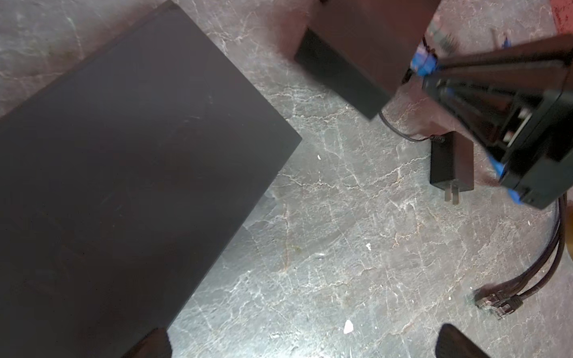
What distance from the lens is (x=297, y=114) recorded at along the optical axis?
21.0 cm

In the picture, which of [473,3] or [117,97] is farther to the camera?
[473,3]

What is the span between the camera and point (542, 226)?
14.50 inches

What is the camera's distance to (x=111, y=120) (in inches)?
5.17

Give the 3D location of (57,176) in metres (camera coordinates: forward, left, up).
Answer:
(0.119, 0.095, 0.001)

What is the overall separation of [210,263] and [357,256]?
0.12 meters

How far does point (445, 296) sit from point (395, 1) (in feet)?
0.81

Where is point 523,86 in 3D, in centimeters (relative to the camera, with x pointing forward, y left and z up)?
(15.2, -13.9, 5.0)

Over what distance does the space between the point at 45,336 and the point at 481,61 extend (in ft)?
0.89

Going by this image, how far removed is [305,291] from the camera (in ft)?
0.62

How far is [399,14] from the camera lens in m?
0.19

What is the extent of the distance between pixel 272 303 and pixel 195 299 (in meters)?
0.05

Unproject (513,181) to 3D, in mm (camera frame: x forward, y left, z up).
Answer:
(174, -153, -1)

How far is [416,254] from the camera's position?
0.799 ft

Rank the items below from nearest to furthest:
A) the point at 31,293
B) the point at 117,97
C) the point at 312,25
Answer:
the point at 31,293, the point at 117,97, the point at 312,25

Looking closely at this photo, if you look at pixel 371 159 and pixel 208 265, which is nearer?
pixel 208 265

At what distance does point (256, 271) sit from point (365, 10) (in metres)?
0.18

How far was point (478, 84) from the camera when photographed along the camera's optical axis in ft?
0.57

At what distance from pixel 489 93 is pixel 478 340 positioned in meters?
0.24

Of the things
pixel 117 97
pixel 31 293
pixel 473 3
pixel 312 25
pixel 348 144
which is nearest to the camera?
pixel 31 293

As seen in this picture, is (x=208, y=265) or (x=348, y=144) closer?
(x=208, y=265)

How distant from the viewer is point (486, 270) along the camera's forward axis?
0.952ft

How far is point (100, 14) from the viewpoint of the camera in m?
0.16
